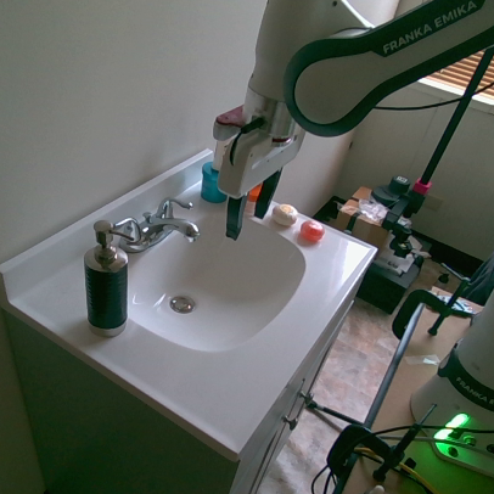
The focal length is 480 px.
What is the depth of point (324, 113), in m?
0.513
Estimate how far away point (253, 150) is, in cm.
63.4
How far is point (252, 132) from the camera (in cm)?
63.7
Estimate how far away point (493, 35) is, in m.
0.436
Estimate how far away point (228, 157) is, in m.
0.630
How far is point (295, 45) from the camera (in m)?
0.575
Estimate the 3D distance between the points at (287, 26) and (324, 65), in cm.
11.2
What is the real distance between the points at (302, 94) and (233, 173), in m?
0.155
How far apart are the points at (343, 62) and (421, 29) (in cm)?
7.4
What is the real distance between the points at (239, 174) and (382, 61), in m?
0.223
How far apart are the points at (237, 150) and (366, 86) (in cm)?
18.7
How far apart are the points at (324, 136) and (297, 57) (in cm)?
8.9
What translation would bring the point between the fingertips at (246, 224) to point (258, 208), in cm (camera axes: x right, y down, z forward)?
2.2, -3.0, 2.0
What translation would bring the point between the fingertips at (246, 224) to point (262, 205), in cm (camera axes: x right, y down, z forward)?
2.7, -3.4, 1.2
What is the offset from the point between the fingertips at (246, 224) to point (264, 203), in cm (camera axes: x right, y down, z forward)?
3.1, -3.6, 0.8
